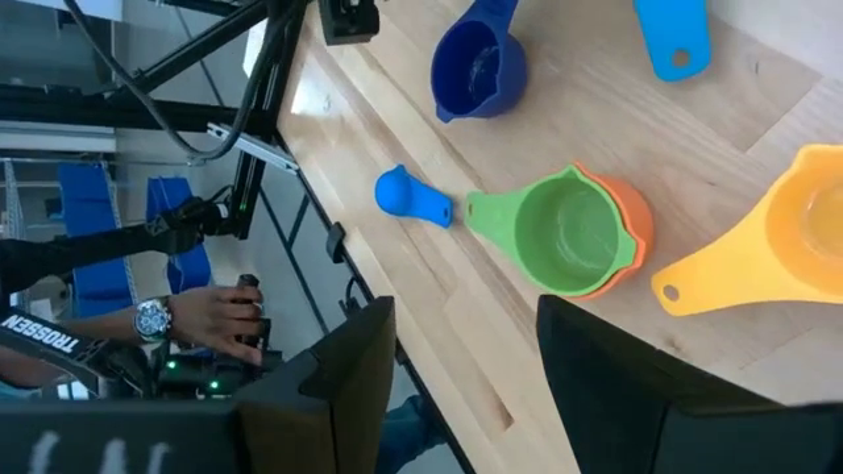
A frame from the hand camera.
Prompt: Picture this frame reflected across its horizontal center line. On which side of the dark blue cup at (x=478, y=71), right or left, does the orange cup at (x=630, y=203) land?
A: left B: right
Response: B

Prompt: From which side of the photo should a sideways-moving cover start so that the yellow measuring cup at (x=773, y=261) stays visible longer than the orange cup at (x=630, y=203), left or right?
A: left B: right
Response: A

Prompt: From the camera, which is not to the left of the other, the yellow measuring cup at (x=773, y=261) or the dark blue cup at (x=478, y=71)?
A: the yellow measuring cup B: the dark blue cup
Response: A

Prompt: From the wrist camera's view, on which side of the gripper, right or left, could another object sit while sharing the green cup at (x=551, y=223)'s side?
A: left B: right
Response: B

